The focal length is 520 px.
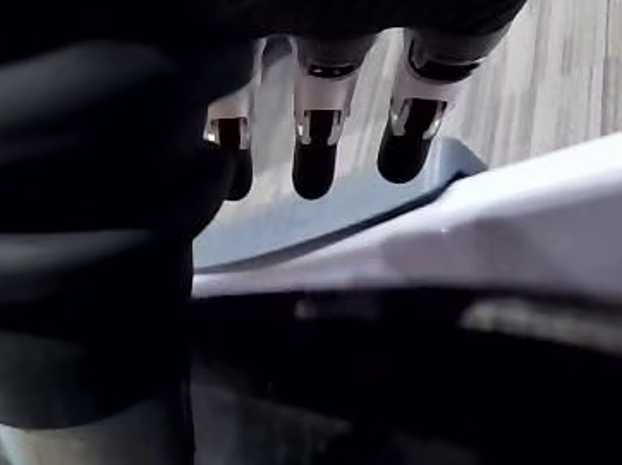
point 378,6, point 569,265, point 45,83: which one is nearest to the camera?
point 45,83

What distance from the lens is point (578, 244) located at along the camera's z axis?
0.127 meters

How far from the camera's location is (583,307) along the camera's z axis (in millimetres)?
128

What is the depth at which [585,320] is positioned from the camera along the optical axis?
0.413ft

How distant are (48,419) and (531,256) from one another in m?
0.113

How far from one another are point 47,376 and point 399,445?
3.58 inches

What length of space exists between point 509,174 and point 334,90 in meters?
0.053

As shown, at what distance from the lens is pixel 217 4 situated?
44mm

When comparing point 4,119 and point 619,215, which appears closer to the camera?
point 4,119

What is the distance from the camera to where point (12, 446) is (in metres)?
0.056

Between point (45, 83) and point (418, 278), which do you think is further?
point (418, 278)

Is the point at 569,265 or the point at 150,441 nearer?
the point at 150,441

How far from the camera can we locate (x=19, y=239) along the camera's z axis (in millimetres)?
47

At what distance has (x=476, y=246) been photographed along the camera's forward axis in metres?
0.136

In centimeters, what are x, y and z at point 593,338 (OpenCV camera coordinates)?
(6.2, 2.4, 12.3)

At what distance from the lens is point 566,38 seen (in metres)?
0.911

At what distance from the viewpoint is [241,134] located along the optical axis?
0.461 feet

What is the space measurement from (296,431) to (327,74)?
9.0 centimetres

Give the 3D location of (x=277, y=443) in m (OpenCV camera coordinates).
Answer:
(-0.009, 0.057, 0.135)

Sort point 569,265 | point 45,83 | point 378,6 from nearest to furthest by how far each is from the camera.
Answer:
point 45,83 < point 378,6 < point 569,265

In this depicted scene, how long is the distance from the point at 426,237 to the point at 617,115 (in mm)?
759

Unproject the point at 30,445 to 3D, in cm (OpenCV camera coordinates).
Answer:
(-3.3, 2.5, 5.4)

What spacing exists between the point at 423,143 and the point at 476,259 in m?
0.035
